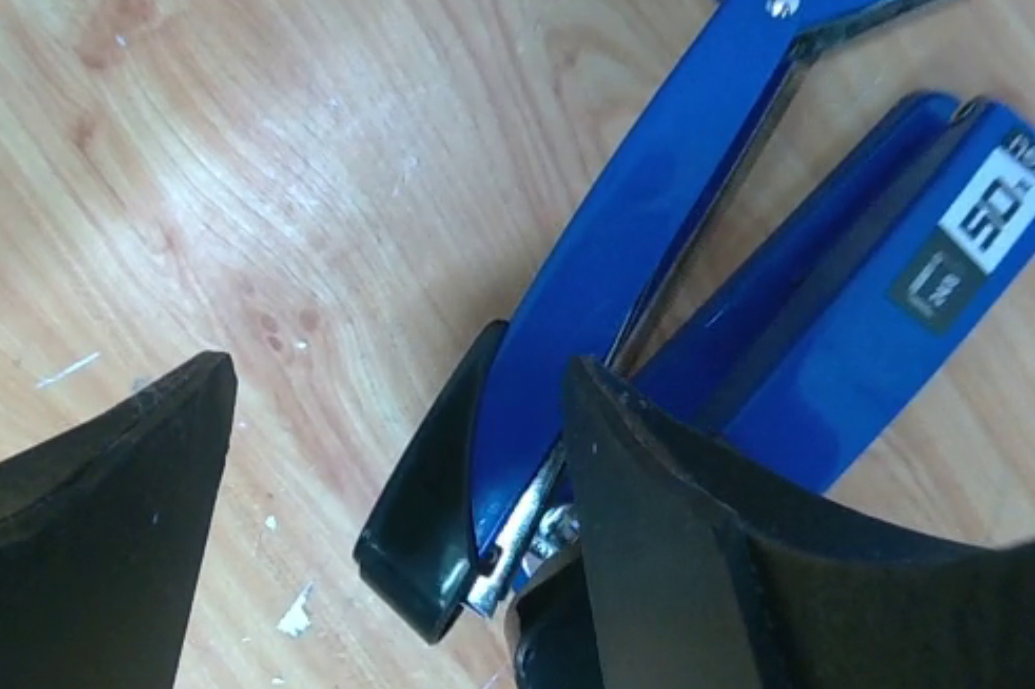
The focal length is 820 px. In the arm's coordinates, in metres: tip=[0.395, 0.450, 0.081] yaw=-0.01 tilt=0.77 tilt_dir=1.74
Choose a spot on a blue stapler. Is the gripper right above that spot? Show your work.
Blue stapler: pixel (842, 315)
Going straight down, the gripper lands at: (445, 318)
Error right in the picture: about 0.081 m
Error up in the picture: about 0.011 m
Picture right, in the arm's axes = (cos(yaw), sin(yaw)) = (cos(-0.01), sin(-0.01)) = (1.000, -0.010)
Picture up, in the arm's axes = (-sin(yaw), cos(yaw)) = (0.010, 1.000)
Move = error right * picture right + error up * picture up = 0.081 * (1.000, -0.010) + 0.011 * (0.010, 1.000) = (0.081, 0.010) m
Target = tip + move = (0.395, 0.450) + (0.081, 0.010) = (0.476, 0.460) m
Length of the move = sqrt(0.081^2 + 0.010^2) = 0.082 m
Lined up (within 0.02 m)? 0.082 >= 0.02, so no
